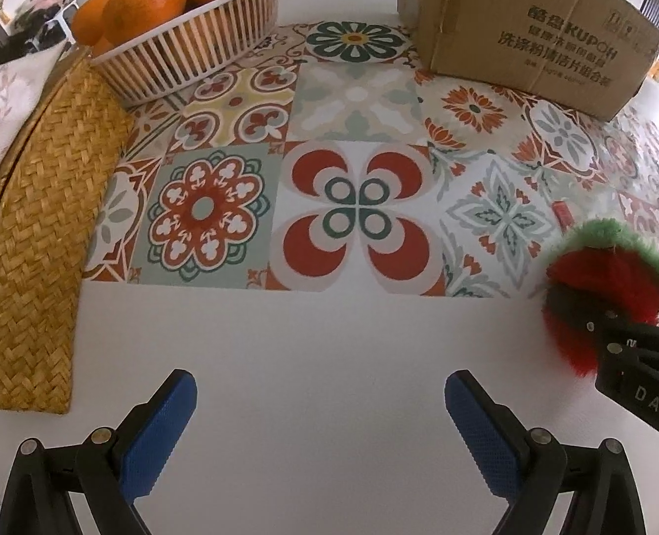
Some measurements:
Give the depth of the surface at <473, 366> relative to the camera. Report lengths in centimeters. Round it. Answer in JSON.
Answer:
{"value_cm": 14}
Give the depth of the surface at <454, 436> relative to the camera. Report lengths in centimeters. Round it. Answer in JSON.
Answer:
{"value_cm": 12}
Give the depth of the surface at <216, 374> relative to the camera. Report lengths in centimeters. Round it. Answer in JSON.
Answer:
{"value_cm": 14}
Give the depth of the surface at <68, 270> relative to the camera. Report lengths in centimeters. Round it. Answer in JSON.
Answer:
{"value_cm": 15}
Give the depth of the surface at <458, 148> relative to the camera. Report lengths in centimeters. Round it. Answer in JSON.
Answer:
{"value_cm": 18}
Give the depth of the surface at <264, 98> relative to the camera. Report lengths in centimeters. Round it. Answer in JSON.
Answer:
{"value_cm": 20}
